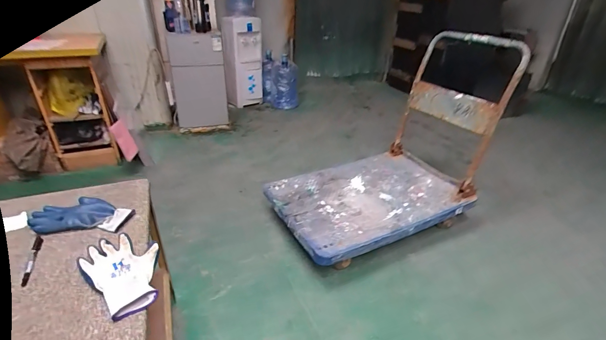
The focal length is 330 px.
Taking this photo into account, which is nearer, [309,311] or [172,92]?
[309,311]

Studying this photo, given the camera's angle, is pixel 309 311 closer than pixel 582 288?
Yes

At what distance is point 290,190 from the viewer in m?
1.601

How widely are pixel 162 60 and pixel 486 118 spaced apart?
2.025 m

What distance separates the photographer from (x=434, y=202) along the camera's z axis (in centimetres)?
154.1

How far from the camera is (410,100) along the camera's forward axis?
5.942ft

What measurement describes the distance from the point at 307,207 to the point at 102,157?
1307 mm

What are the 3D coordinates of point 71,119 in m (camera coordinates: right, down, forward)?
(-1.300, -0.284, 1.849)

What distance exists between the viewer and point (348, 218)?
1.443 meters

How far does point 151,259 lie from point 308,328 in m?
0.665

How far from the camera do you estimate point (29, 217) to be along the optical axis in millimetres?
765

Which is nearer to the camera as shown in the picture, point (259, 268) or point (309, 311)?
point (309, 311)

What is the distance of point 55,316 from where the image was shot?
22.45 inches

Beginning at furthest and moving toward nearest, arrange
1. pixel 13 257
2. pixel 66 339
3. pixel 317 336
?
1. pixel 317 336
2. pixel 13 257
3. pixel 66 339

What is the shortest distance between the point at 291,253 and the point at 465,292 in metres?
0.700

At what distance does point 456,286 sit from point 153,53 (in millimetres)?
2209

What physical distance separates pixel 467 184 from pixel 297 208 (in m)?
0.795

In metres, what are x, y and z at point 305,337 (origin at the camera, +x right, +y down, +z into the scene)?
(0.009, 0.559, 1.099)

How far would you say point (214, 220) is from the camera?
65.84 inches

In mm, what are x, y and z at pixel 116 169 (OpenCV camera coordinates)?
(-1124, -1, 1983)

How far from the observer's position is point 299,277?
4.332 ft

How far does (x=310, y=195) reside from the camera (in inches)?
62.05

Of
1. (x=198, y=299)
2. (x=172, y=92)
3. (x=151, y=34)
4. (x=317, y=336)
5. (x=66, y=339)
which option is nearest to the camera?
(x=66, y=339)
